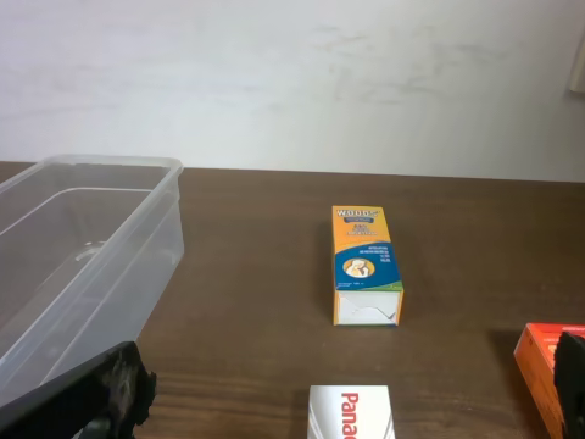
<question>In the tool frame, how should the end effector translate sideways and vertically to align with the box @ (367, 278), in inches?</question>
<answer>right by 1.1 / down by 4.5</answer>
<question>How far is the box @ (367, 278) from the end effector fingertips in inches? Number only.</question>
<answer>9.5</answer>
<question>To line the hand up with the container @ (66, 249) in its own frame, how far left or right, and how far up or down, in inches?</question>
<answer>left by 10.8 / down by 4.9</answer>
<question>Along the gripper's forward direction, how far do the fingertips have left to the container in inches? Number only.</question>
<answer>11.0</answer>
